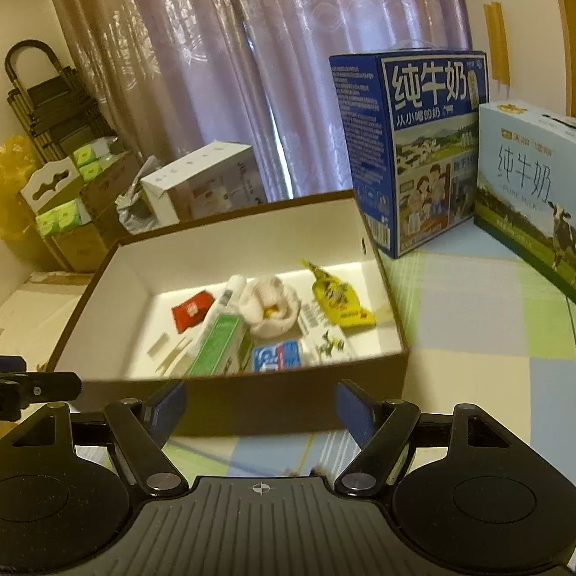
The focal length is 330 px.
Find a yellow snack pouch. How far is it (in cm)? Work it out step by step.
Pixel: (336, 298)
Endpoints: (308, 261), (358, 326)
Span in pixels = √((358 - 308)² + (326 - 261)²) = 82 px
True span ≈ 9.8 cm
Depth = focal length · true span / span in pixels = 330 · 9.8 / 82 = 39.4 cm
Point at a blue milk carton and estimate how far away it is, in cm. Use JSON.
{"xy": [408, 105], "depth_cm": 30.1}
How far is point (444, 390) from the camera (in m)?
0.292
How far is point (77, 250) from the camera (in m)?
1.146
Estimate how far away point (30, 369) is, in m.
0.915
